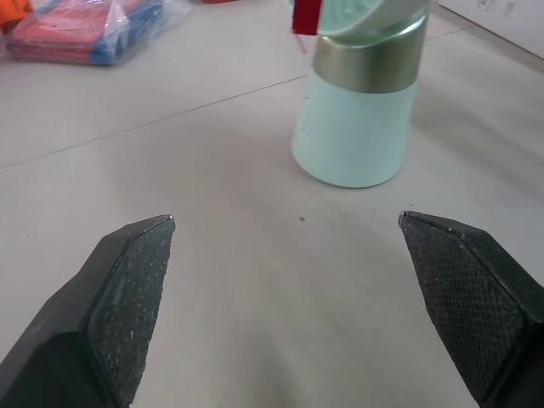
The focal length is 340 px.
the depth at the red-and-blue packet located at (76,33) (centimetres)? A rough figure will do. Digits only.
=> 35
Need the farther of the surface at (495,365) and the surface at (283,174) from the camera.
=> surface at (283,174)
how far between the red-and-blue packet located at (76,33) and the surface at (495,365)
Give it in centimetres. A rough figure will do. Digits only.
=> 43
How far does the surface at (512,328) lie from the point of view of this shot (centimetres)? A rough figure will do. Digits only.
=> 6
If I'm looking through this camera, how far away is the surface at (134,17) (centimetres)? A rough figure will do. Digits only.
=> 37
